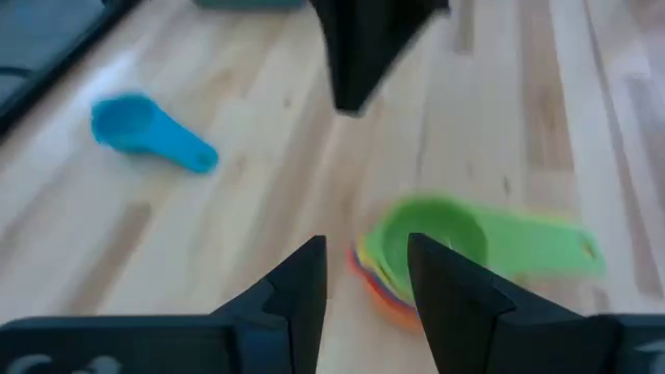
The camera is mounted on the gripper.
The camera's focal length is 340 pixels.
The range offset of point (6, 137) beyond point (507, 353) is 31 cm.
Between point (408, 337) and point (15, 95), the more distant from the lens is point (15, 95).
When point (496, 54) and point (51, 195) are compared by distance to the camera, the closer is point (51, 195).
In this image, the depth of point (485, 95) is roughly 35 cm.
